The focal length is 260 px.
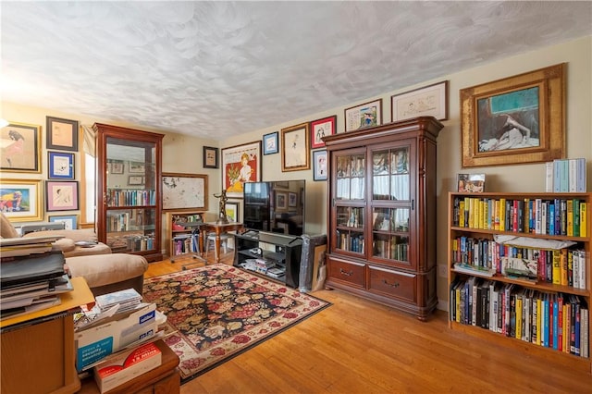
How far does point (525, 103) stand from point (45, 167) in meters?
5.26

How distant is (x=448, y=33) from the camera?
1778mm

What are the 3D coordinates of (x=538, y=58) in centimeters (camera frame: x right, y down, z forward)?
(187, -106, 198)

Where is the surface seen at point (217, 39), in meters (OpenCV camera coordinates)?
(-0.56, -1.13, 1.84)

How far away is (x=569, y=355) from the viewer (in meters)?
1.65

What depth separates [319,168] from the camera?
340 cm

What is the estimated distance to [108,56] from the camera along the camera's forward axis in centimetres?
206

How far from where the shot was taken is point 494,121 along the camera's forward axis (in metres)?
2.16

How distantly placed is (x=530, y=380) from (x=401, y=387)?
0.80 metres

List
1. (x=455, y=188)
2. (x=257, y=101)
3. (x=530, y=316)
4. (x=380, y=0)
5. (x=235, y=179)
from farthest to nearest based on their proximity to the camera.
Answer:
(x=235, y=179)
(x=257, y=101)
(x=455, y=188)
(x=530, y=316)
(x=380, y=0)

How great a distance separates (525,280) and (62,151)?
5.20 m

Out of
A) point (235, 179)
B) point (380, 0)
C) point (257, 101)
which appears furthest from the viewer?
point (235, 179)

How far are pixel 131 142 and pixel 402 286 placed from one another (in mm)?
4113

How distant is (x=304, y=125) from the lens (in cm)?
356

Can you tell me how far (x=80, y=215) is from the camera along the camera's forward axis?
3.61 meters

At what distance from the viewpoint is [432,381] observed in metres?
1.52

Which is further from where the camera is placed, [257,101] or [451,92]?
[257,101]

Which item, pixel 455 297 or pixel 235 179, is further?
pixel 235 179

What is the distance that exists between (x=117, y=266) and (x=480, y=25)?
302cm

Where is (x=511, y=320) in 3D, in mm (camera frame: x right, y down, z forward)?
(1562, 893, 1864)

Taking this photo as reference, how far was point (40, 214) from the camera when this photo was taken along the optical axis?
332 cm

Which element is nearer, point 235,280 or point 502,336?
point 502,336

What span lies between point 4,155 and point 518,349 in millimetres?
5490
